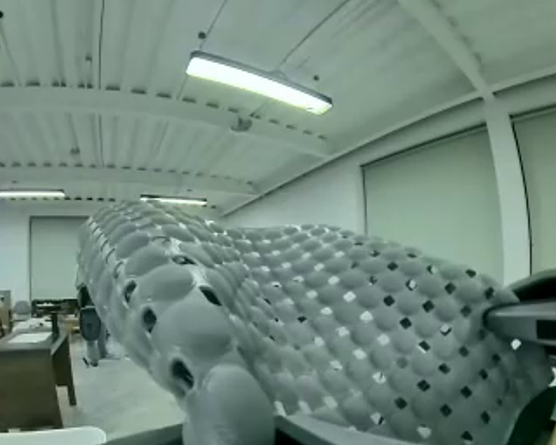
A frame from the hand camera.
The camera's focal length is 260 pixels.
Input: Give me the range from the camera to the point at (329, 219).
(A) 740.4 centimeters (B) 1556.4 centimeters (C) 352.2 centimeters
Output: (C)
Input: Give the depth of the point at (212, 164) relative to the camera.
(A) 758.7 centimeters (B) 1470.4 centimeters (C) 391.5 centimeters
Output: (C)
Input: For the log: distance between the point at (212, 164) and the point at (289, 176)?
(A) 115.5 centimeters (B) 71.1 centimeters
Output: (A)
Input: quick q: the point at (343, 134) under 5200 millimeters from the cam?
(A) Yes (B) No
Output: (A)
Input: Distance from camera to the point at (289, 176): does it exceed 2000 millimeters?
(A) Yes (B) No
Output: (A)
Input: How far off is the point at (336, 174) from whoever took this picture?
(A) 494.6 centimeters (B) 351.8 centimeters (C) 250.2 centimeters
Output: (B)
